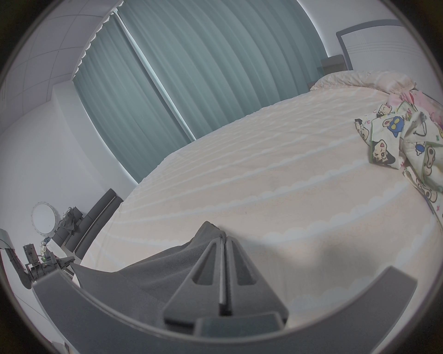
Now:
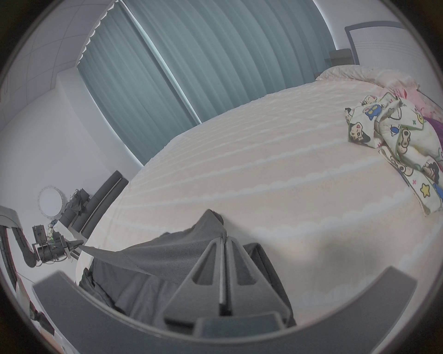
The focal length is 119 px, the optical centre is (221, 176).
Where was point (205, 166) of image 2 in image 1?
[198, 196]
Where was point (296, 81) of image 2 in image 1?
[290, 93]
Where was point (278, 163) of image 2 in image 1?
[292, 198]
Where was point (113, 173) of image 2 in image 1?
[107, 191]
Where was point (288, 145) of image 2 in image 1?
[300, 170]
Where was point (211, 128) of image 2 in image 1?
[205, 146]
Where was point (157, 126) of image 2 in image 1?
[151, 143]
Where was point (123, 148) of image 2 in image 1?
[117, 166]
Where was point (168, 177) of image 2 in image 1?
[158, 206]
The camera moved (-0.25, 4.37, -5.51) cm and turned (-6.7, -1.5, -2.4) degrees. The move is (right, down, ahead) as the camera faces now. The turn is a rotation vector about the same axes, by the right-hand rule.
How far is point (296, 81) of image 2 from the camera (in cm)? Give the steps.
In image 1: (290, 93)
Lens distortion: too large to triangulate
Depth ≈ 88.6 cm
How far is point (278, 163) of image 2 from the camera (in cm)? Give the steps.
In image 1: (292, 198)
Lens distortion: too large to triangulate
Depth ≈ 21.5 cm
